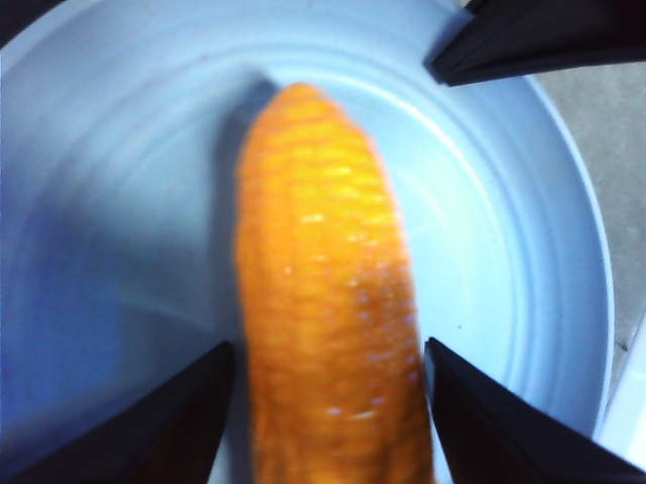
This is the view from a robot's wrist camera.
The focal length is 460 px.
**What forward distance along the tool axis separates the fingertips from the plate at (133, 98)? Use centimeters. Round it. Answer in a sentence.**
The along-axis distance from the fingertips to the plate at (133, 98) works out to 2 cm.

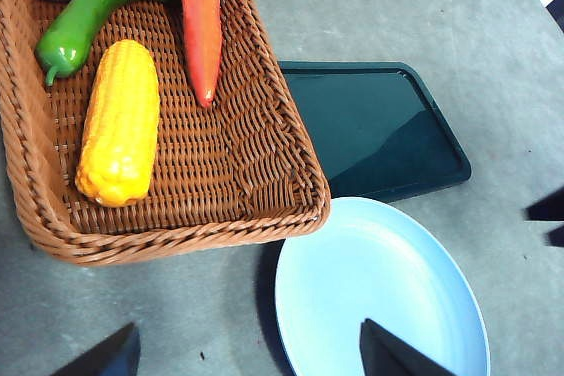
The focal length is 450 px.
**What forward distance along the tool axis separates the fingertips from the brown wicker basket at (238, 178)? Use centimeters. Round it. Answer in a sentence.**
The along-axis distance from the fingertips to the brown wicker basket at (238, 178) works out to 24 cm.

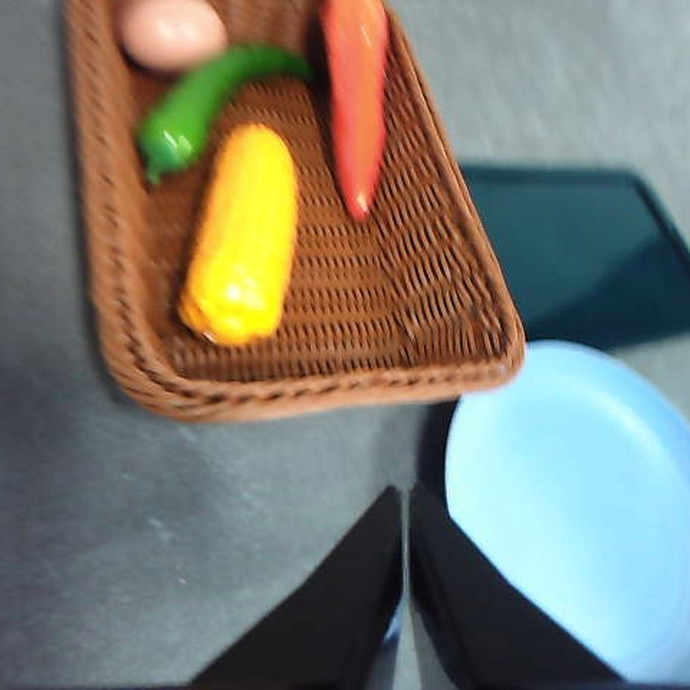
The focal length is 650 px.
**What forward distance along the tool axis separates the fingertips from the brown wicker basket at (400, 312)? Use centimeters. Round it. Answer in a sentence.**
The along-axis distance from the fingertips to the brown wicker basket at (400, 312) works out to 25 cm.

